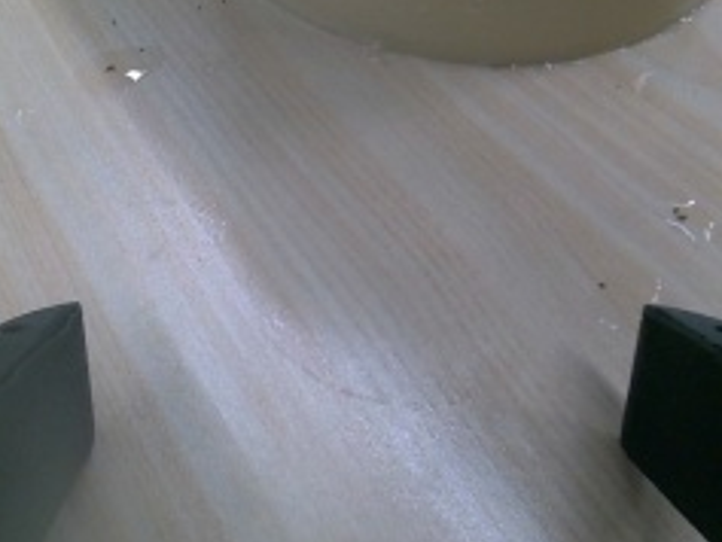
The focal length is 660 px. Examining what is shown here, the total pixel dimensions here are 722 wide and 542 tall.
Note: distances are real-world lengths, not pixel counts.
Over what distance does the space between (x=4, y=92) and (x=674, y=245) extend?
0.442 ft

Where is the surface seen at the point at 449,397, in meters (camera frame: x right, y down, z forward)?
(0.014, 0.020, 0.106)

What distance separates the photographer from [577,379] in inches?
4.33

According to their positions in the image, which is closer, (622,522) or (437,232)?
(622,522)

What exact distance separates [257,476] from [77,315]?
37mm

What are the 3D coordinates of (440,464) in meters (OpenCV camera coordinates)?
(0.012, 0.029, 0.101)

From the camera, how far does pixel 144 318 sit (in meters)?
0.109

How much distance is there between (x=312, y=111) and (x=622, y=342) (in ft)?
0.239

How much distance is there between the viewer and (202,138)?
0.130 m

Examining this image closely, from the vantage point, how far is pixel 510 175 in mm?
131

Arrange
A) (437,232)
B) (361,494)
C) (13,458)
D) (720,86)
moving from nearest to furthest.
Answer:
(13,458) < (361,494) < (437,232) < (720,86)

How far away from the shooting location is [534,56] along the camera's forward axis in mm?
144

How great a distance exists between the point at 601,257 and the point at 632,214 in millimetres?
12

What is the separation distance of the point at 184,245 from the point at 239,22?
0.059 metres

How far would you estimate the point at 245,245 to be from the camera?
0.387ft

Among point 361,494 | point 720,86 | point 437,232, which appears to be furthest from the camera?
point 720,86

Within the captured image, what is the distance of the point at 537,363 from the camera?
0.363 feet

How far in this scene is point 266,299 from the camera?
113mm

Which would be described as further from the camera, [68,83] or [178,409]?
[68,83]

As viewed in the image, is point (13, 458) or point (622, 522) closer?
point (13, 458)

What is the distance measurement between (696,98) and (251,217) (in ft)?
0.312

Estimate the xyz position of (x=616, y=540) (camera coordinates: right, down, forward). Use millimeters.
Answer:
(37, 39, 97)

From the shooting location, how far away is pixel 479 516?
97 millimetres
